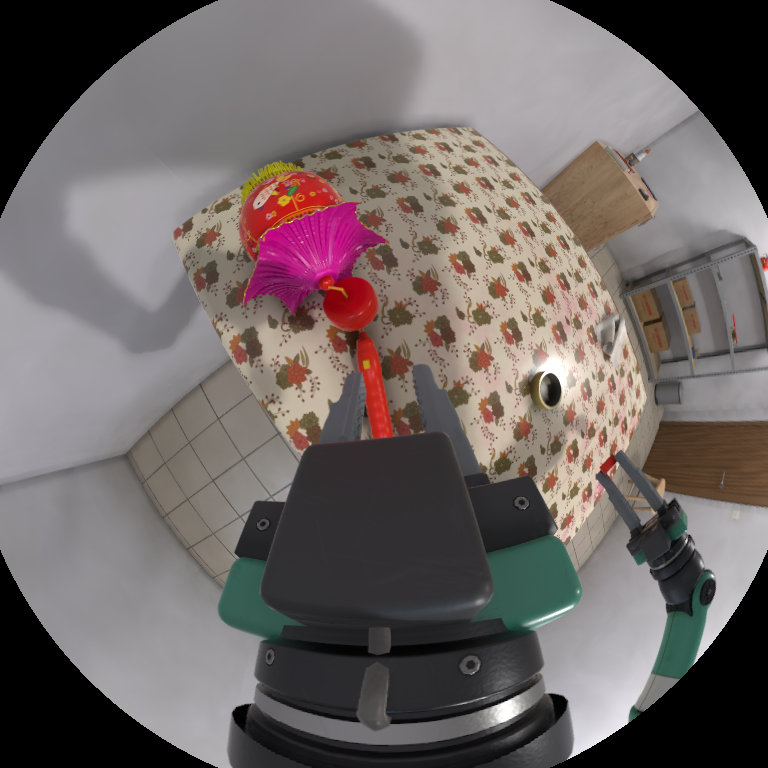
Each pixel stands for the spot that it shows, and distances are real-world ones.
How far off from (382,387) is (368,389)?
1.4 centimetres

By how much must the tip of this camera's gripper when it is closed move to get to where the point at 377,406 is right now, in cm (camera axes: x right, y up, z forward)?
(-1.0, -2.5, 7.7)

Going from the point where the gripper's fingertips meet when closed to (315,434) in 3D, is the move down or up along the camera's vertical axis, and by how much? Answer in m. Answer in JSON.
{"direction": "down", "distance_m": 0.056}

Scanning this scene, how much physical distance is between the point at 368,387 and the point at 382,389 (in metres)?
0.014

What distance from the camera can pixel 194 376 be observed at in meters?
0.803

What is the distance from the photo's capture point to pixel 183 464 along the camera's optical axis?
0.847 metres

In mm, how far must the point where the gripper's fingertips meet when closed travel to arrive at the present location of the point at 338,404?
50

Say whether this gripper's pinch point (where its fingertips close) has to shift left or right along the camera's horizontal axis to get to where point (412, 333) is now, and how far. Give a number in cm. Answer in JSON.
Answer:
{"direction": "right", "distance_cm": 3.0}

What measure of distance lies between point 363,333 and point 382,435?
10.4 centimetres

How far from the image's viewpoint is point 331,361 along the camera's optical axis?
0.265m

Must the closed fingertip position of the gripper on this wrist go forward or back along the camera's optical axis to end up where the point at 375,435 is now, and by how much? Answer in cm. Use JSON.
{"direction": "forward", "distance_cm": 8.0}

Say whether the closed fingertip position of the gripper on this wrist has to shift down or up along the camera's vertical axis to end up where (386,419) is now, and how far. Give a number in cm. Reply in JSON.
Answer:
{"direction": "down", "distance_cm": 3.8}

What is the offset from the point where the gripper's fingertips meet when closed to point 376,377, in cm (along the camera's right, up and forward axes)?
(-1.1, 0.3, 7.8)

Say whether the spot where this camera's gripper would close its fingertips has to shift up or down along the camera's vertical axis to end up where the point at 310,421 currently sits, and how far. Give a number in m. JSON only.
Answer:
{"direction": "down", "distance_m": 0.042}

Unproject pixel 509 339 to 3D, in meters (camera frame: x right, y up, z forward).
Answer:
(0.172, 0.061, 0.312)

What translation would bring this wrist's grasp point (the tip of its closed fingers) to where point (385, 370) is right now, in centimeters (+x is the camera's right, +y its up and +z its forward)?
(-0.2, 1.2, 10.7)

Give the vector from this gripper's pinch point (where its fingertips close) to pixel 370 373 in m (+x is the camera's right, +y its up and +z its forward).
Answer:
(-0.016, 0.007, 0.075)

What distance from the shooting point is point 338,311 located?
21.7cm

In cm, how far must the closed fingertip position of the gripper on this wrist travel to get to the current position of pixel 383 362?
10.9

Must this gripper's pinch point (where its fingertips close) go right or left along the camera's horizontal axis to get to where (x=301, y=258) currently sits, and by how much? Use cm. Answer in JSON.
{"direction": "left", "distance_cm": 6.9}
